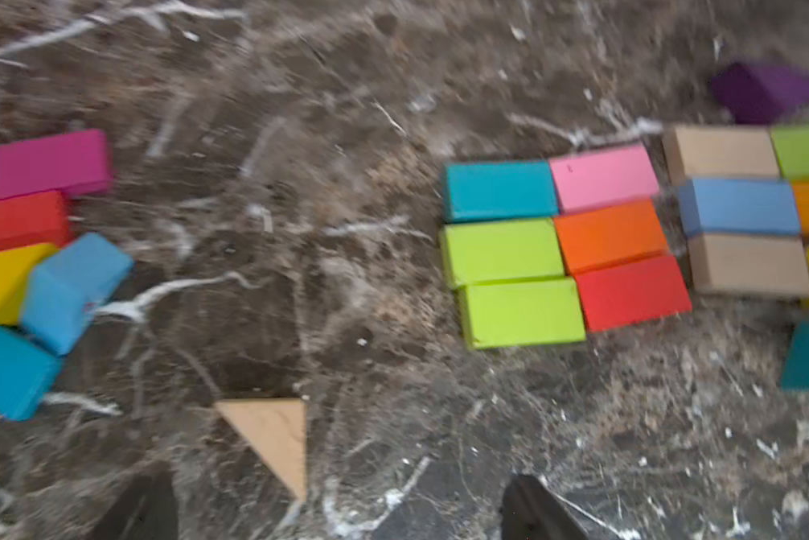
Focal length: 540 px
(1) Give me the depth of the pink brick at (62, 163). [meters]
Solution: 0.284 m
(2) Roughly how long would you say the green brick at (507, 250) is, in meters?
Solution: 0.065 m
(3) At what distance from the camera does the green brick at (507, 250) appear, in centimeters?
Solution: 28.9 cm
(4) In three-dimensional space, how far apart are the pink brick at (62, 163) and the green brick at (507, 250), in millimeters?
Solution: 240 mm
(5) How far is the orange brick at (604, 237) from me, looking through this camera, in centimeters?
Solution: 29.6 cm
